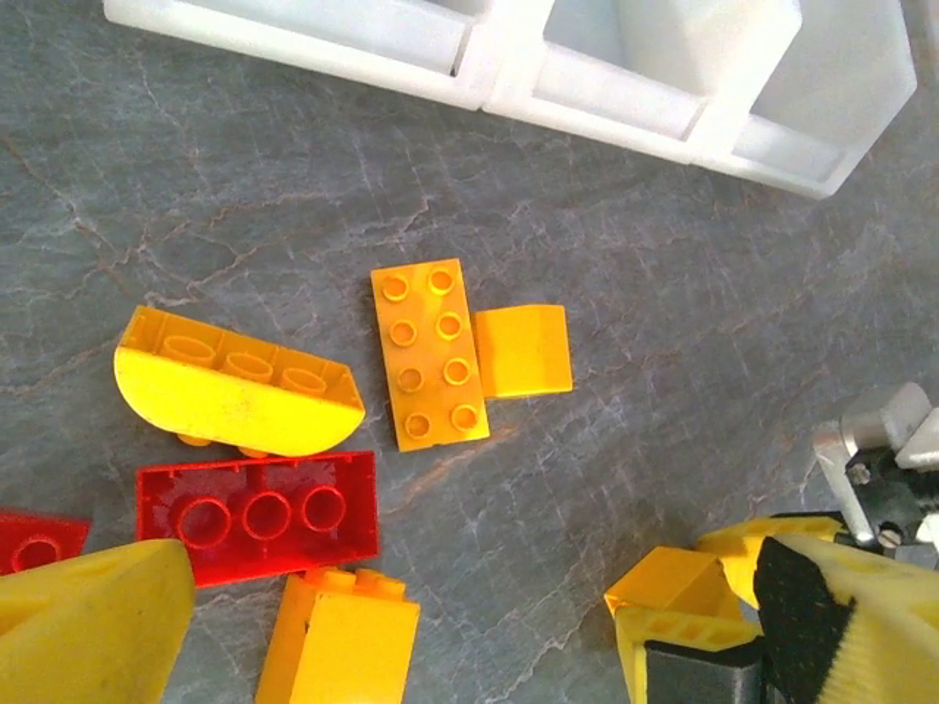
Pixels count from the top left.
check: width of the smooth orange wedge located at [523, 349] < 0.73 inches?
=> no
how far the curved yellow brick located at [235, 393] from the studded yellow brick located at [429, 352]
=> The real-world distance between the curved yellow brick located at [235, 393] and the studded yellow brick located at [429, 352] is approximately 2.8 inches.
Say which is more distant from the camera: the red brick located at [257, 514] or the smooth orange wedge located at [523, 349].
=> Comparing the red brick located at [257, 514] with the smooth orange wedge located at [523, 349], the object at greater depth is the smooth orange wedge.
between the studded yellow brick located at [429, 352] and the curved yellow brick located at [235, 393] which is further from camera
=> Measured from the camera, the farther of the studded yellow brick located at [429, 352] and the curved yellow brick located at [235, 393] is the studded yellow brick.
Between the red brick located at [257, 514] and the smooth orange wedge located at [523, 349], what's the distance?
=> From the red brick located at [257, 514] to the smooth orange wedge located at [523, 349] it is 4.0 inches.
